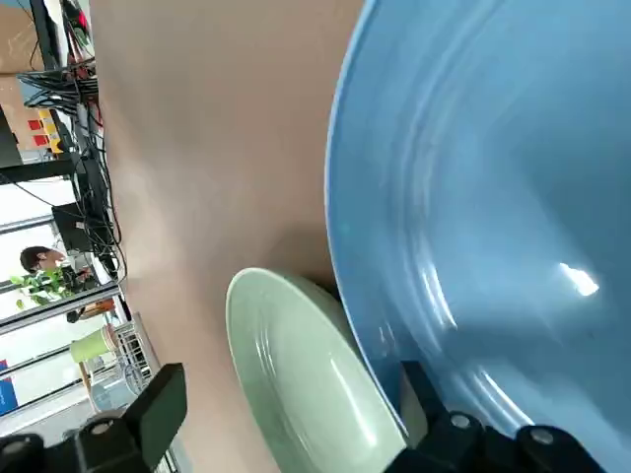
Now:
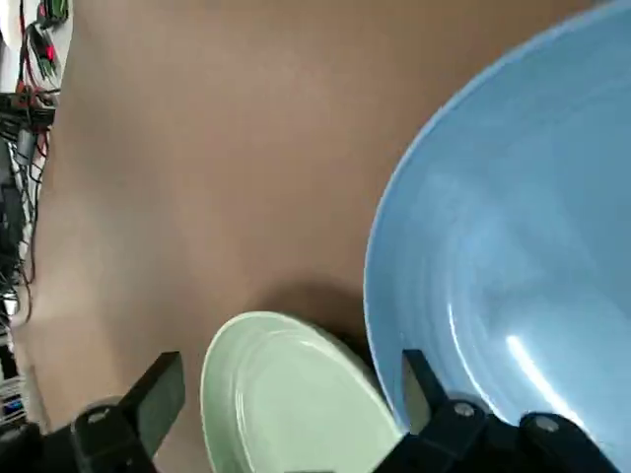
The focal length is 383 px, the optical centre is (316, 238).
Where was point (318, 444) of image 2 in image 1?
[335, 395]
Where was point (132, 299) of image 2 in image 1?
[181, 253]
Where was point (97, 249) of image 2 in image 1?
[150, 209]
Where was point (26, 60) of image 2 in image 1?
[69, 32]
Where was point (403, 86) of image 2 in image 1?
out of view
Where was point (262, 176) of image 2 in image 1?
[248, 116]
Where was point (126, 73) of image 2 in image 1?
[130, 25]
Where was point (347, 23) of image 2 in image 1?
out of view
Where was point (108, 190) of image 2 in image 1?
[145, 151]
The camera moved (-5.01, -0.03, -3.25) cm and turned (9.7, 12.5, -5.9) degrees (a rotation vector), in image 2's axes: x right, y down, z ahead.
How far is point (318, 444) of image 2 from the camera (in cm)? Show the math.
Match in image 1: (335, 395)
Lens distortion: small
With the camera's turn undone = (335, 395) rotated by (-9.7, -12.5, 5.9) degrees = (227, 478)
Shift in x = 227 − 318 = -91 px
Pixels from centre = 227 − 316 = -89 px
Depth = (focal length × move right − pixels from centre × move ahead) ÷ shift = (383 × (-5.01) − (-89) × (-3.25)) ÷ (-91) = (-1918.83 − 289.25) ÷ (-91) = -2208.08 ÷ (-91) = 24.3 cm
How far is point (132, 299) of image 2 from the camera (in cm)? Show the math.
Match in image 1: (181, 253)
Lens distortion: small
With the camera's turn undone = (181, 253) rotated by (-9.7, -12.5, 5.9) degrees = (69, 304)
Shift in x = 69 − 132 = -63 px
Pixels from centre = 69 − 316 = -247 px
Depth = (focal length × move right − pixels from centre × move ahead) ÷ shift = (383 × (-5.01) − (-247) × (-3.25)) ÷ (-63) = (-1918.83 − 802.75) ÷ (-63) = -2721.58 ÷ (-63) = 43.2 cm
